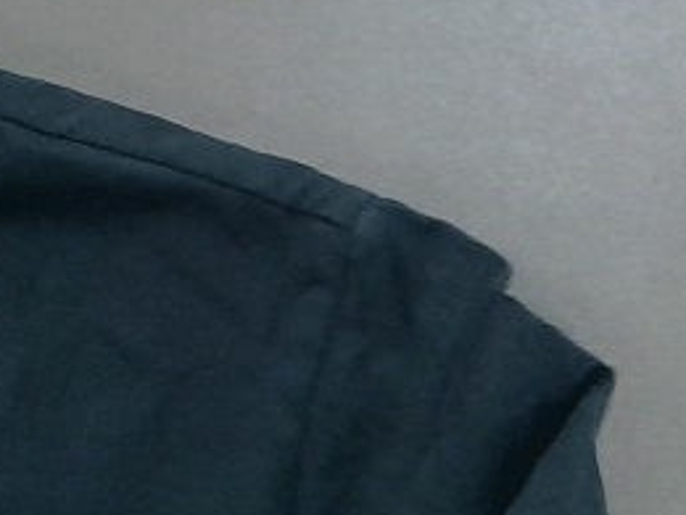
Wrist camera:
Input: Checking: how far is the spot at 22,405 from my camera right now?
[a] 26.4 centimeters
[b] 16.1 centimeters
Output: [a]
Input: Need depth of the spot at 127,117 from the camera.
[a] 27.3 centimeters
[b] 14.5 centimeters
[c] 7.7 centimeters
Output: [a]
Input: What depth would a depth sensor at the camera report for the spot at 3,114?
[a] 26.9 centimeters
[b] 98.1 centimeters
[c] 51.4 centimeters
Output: [a]
